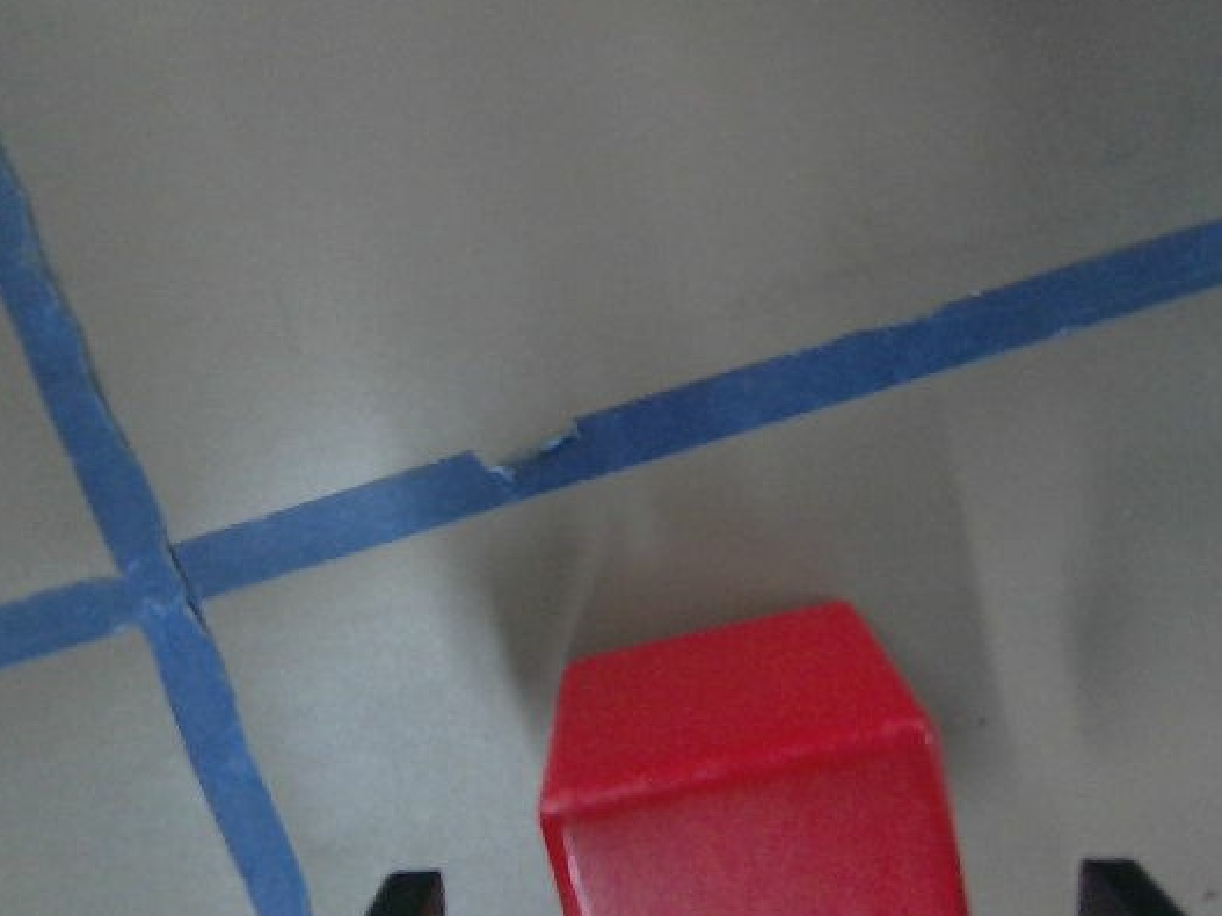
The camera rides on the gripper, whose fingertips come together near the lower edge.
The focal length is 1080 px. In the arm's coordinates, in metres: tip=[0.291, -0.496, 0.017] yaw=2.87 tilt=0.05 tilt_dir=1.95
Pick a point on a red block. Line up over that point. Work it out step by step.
Red block: at (750, 829)
Going straight down, the gripper lands at: (754, 891)
Error right in the image ≈ -0.003 m
Error up in the image ≈ 0.024 m
Image right, in the arm's axes = (cos(yaw), sin(yaw)) = (cos(2.87), sin(2.87)) = (-0.963, 0.268)
Image up, in the arm's axes = (-sin(yaw), cos(yaw)) = (-0.268, -0.963)
Move = error right × image right + error up × image up = -0.003 × (-0.963, 0.268) + 0.024 × (-0.268, -0.963) = (-0.004, -0.024) m
Goal = tip + move = (0.291, -0.496) + (-0.004, -0.024) = (0.287, -0.520) m
Length of the move = √((-0.004)² + (-0.024)²) = 0.024 m
Already lined up (within 0.02 m)? 0.024 ≥ 0.02, so no
